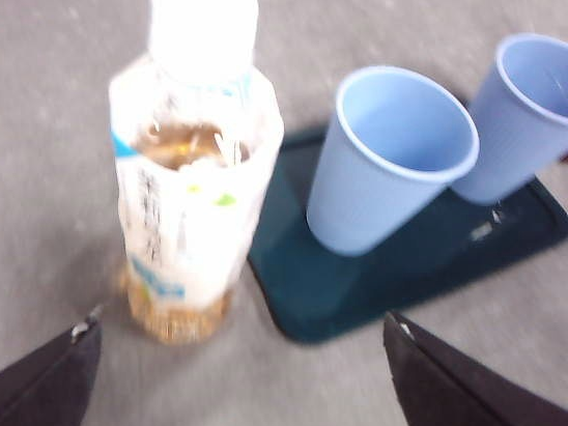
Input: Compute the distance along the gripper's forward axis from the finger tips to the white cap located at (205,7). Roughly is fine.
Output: 0.04 meters
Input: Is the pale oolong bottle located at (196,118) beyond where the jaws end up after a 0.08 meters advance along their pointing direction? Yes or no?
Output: no
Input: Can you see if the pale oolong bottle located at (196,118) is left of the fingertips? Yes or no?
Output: yes
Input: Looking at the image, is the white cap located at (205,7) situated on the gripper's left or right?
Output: left
